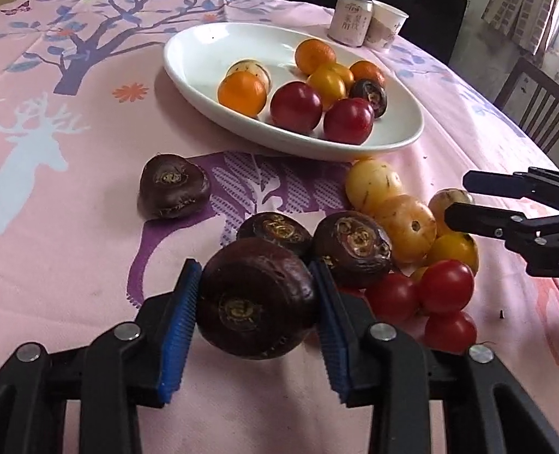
Given the dark purple wrinkled round fruit @ <256, 299> and point <62, 145>, return the one farther from the camera. Answer: point <62, 145>
distance the dark purple wrinkled round fruit @ <256, 299> and point <77, 181>
(Unit: centimeters) Answer: 15.2 cm
between point <77, 181> and point <136, 23> which is further from camera Answer: point <136, 23>
How far is point <473, 332> from me, looking through this camera, in centimeters? Answer: 15.5 cm
Point <90, 359> closer than 4 cm to the lens? Answer: nope
Estimate depth: point <316, 442>. (Unit: centimeters) Answer: 12.6 cm
Tell me the distance from the viewpoint to point <383, 303>. (Unit: centimeters) Answer: 15.5 cm
